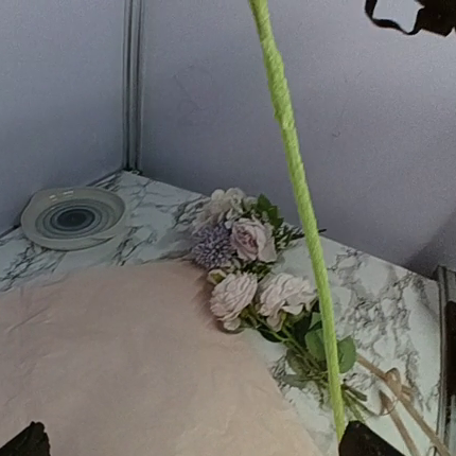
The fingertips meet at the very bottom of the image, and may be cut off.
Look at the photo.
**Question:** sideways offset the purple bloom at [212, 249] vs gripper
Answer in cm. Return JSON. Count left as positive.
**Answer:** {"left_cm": -2.8}

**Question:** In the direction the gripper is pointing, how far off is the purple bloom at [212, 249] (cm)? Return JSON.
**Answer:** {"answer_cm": 38.2}

